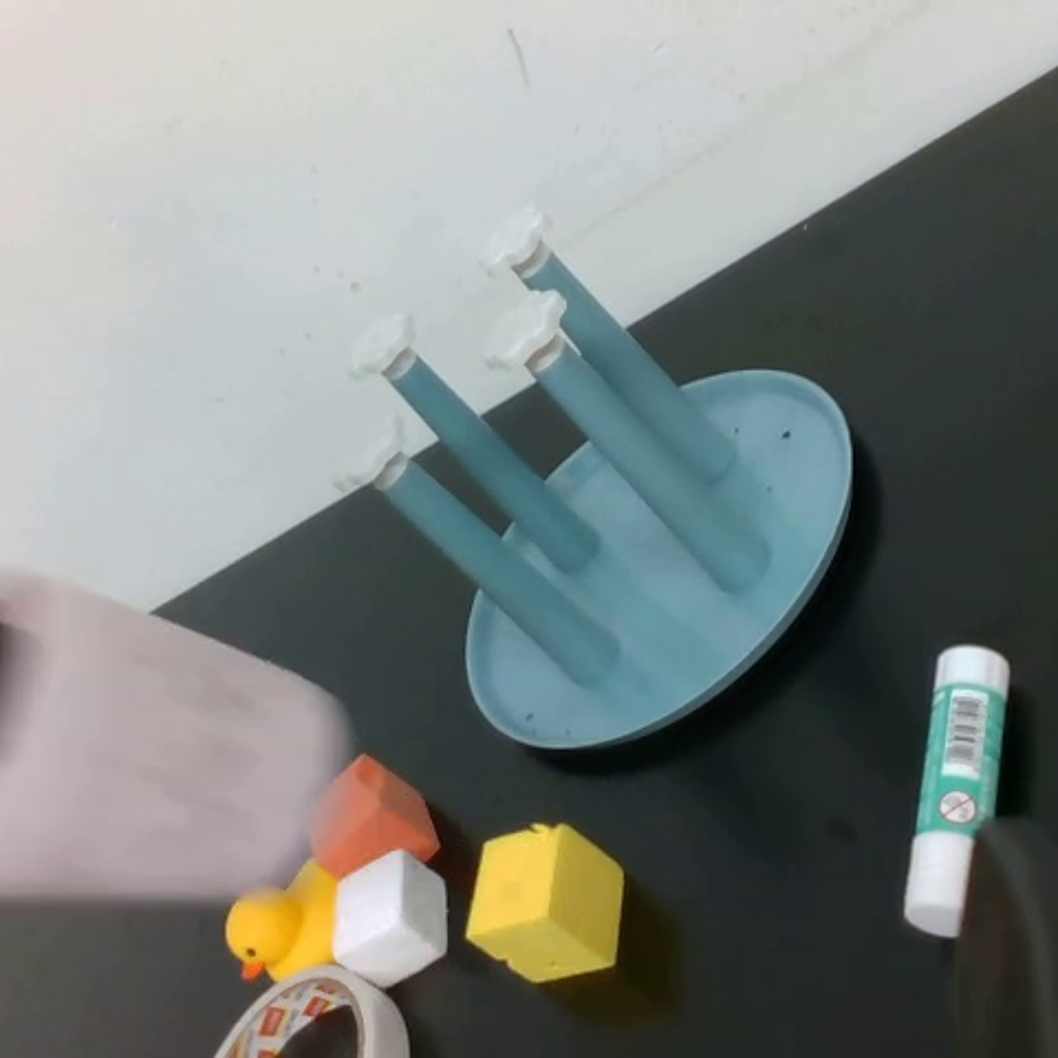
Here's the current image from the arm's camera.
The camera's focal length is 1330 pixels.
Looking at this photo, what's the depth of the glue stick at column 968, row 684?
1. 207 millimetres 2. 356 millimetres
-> 2. 356 millimetres
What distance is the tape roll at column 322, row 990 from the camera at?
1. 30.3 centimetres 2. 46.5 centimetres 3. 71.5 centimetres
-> 2. 46.5 centimetres
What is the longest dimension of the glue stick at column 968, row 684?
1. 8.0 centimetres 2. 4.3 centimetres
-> 1. 8.0 centimetres
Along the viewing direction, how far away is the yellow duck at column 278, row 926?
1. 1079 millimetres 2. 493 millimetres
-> 2. 493 millimetres
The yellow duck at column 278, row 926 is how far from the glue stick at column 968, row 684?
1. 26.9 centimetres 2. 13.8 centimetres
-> 1. 26.9 centimetres
